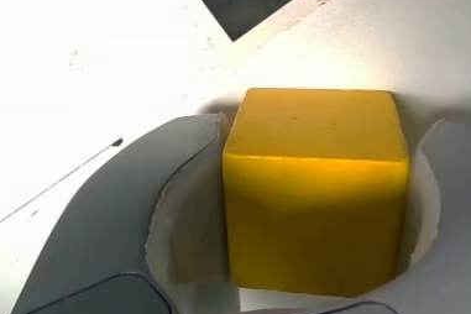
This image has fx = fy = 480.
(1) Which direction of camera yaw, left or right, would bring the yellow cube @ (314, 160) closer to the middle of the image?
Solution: right
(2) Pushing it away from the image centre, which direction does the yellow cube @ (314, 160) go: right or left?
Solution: right
